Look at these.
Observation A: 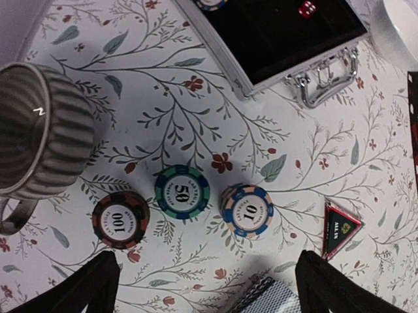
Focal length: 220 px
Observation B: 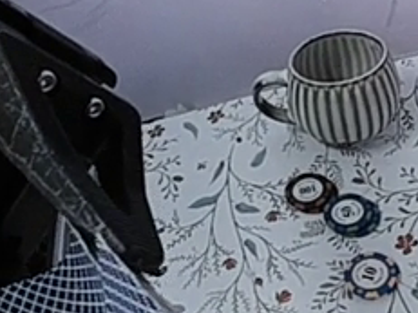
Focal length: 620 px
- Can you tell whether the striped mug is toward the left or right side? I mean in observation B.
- Right.
